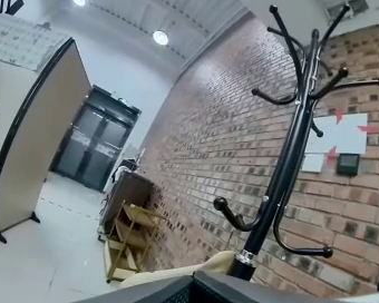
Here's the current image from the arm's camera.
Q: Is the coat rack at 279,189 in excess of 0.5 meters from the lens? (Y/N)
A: N.
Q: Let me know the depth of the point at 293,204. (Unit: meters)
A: 0.613 meters.
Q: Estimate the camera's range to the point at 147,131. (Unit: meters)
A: 5.175 meters.
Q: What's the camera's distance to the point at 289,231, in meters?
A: 0.562 meters.
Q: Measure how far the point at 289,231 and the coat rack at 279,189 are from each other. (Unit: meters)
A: 0.425 meters.
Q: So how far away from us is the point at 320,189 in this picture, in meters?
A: 0.557 meters.
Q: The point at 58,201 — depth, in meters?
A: 2.326 meters.
